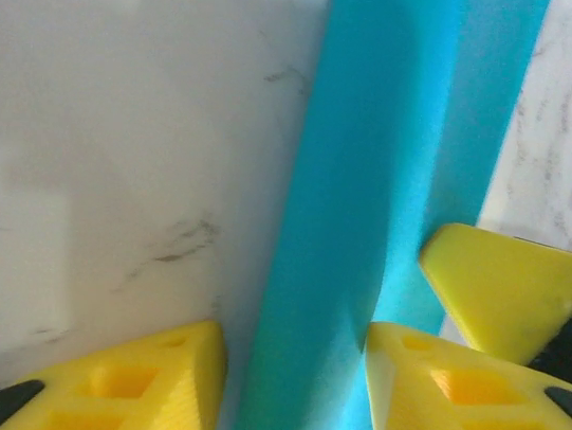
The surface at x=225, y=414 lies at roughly 101 millimetres from the camera.
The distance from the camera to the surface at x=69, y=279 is 71 millimetres.
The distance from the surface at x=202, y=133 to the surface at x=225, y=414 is 68 millimetres.
